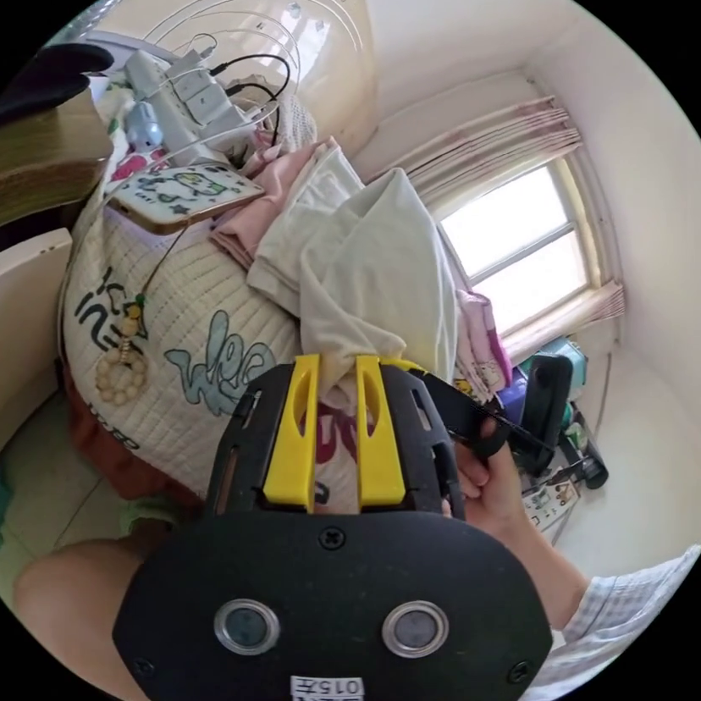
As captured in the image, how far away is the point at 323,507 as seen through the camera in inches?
9.61

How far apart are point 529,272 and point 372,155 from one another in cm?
200.0

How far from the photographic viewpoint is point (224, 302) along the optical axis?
0.186 m

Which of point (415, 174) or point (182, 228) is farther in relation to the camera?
point (415, 174)

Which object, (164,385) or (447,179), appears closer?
(164,385)

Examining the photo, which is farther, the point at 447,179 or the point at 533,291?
the point at 533,291

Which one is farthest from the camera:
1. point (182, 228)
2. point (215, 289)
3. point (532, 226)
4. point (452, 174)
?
point (532, 226)

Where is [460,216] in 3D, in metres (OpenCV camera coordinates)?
(1.085, -1.299, 1.963)

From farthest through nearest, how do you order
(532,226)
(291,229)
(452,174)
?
1. (532,226)
2. (452,174)
3. (291,229)

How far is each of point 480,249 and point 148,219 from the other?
264.5 centimetres

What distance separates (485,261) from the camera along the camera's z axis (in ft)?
7.050

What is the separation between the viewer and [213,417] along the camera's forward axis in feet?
0.608

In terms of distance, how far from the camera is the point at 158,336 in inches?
6.00

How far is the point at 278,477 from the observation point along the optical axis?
63 mm

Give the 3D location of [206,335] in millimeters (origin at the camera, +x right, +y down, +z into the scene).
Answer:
(-113, -12, 166)

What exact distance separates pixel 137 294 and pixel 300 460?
0.187 meters

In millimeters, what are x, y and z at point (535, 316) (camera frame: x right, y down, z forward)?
(2138, -391, 2245)

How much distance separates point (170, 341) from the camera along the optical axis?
0.510 ft

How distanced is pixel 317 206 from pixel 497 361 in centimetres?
181.0

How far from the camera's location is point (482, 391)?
5.727 feet

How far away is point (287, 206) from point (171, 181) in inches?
5.22

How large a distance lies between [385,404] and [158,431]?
0.243 metres

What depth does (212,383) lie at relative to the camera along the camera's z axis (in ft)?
0.562
